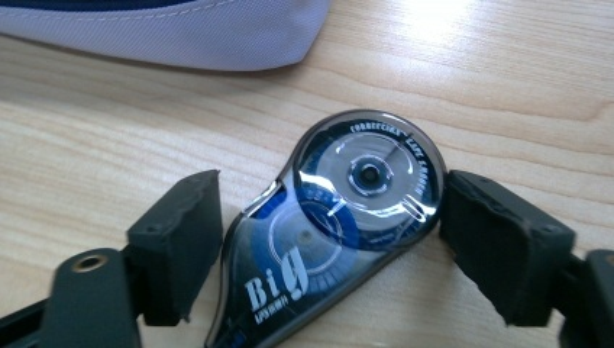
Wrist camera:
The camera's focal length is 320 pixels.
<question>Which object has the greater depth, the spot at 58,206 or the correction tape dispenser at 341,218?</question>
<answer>spot at 58,206</answer>
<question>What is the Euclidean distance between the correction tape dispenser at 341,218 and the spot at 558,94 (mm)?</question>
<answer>111</answer>
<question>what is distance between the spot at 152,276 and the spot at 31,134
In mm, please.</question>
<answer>102</answer>
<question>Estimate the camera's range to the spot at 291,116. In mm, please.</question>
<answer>122</answer>
